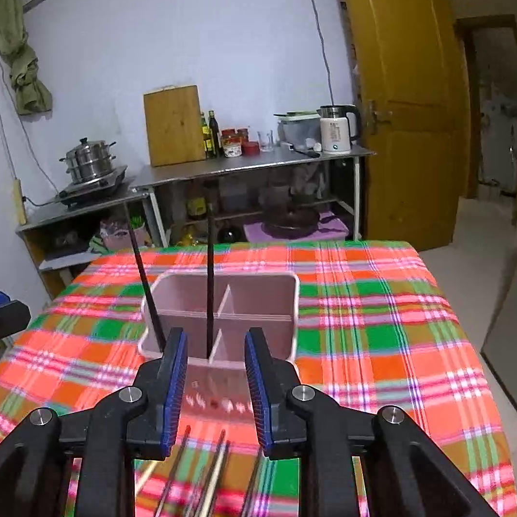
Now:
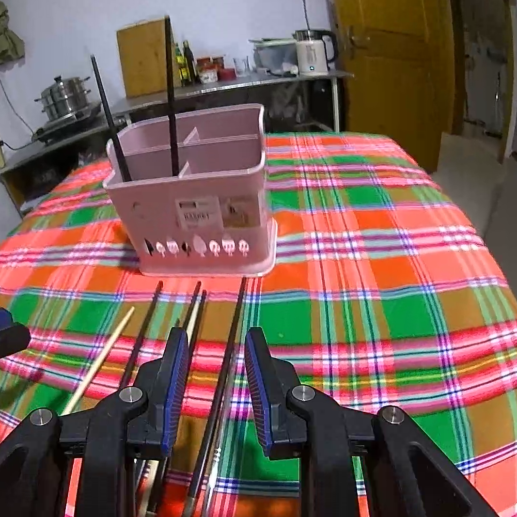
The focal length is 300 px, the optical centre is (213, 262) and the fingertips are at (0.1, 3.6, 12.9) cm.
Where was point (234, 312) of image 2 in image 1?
[253, 466]
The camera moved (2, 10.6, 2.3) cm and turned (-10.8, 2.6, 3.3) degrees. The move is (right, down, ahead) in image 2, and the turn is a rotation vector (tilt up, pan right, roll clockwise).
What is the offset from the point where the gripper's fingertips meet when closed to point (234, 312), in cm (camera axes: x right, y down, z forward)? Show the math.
Same point in image 1: (253, 466)
Lens distortion: too large to triangulate
Depth ~ 25.9 cm
Right of the camera = (x - centre x) * depth / focal length = (234 - 213) * 25.9 / 300 = 1.8 cm
Down from the camera = (y - centre y) * depth / focal length = (312 - 262) * 25.9 / 300 = 4.3 cm
Offset = (right, down, depth) - fingertips = (1.8, 4.3, 25.9) - (0.1, 3.6, 12.9) = (1.7, 0.7, 13.0) cm
Between the fingers? no
